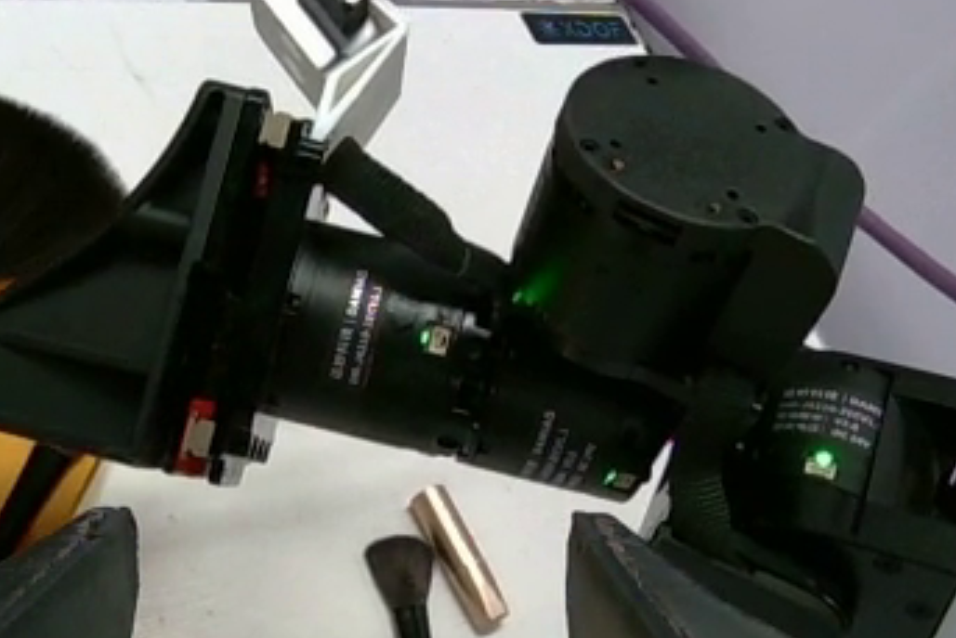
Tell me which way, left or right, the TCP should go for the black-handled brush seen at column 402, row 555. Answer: right
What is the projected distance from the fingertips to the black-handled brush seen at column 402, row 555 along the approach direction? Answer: about 228 mm
